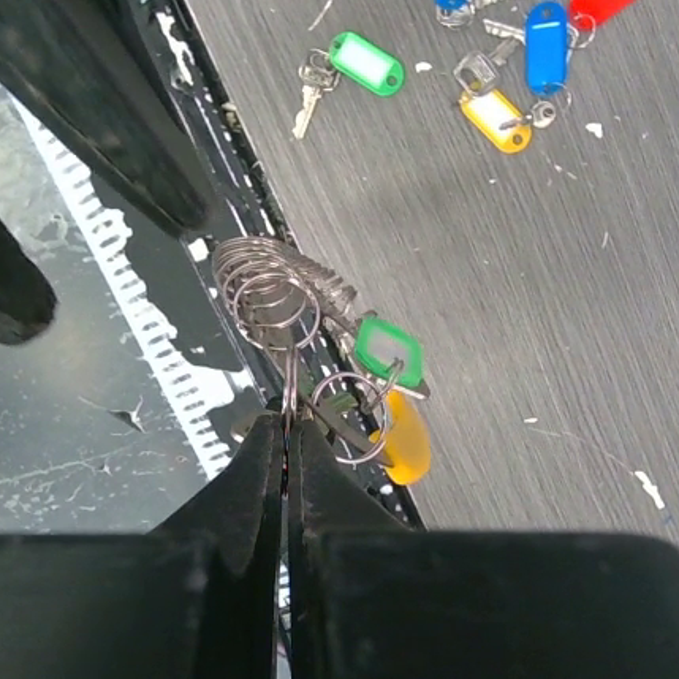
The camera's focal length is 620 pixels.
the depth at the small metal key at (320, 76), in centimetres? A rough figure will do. 38 centimetres.
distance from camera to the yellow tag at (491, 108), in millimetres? I'd estimate 361 millimetres.
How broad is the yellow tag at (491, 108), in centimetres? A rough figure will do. Maybe 2 centimetres.
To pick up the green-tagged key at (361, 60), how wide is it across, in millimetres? My estimate is 21 millimetres.
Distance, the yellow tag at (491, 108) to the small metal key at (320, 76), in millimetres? Roughly 104 millimetres.
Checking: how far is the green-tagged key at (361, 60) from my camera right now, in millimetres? I'd estimate 366 millimetres.
